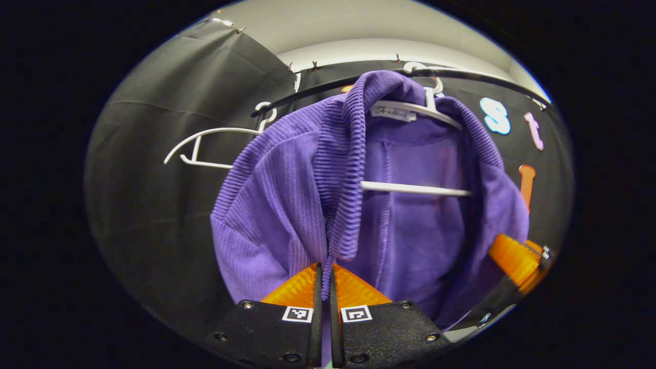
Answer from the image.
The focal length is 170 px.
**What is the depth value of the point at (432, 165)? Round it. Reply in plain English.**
The camera is 0.15 metres from the point at (432, 165).

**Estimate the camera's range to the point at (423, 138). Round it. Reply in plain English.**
I'd say 0.15 metres.

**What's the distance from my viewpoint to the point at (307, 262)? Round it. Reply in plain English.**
0.13 metres from the camera.

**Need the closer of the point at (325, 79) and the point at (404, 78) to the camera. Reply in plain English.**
The point at (404, 78) is closest.

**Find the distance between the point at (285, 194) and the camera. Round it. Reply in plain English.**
0.12 metres or so.

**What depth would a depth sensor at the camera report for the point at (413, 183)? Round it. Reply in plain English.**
Roughly 0.15 metres.

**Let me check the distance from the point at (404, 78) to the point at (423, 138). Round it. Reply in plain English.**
Just about 0.08 metres.

